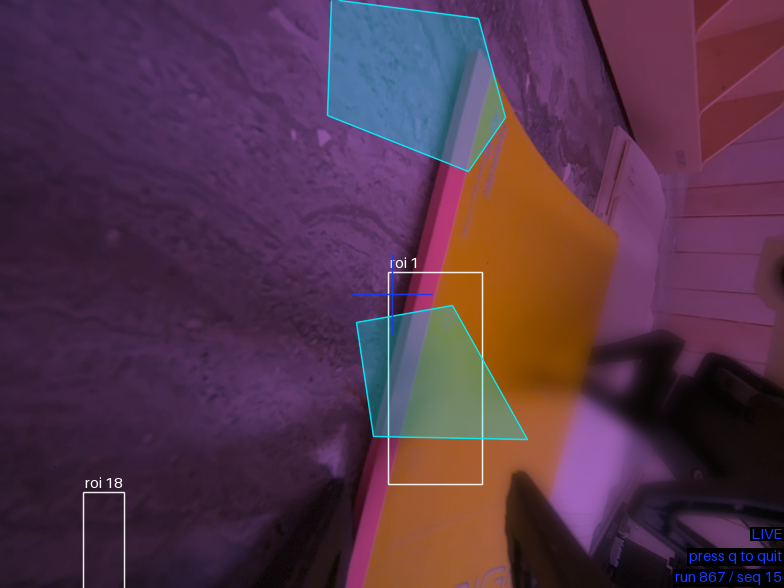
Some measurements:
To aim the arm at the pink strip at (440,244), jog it 0 centimetres to the right and 6 centimetres up.
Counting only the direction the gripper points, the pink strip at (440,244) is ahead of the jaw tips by 4 centimetres.
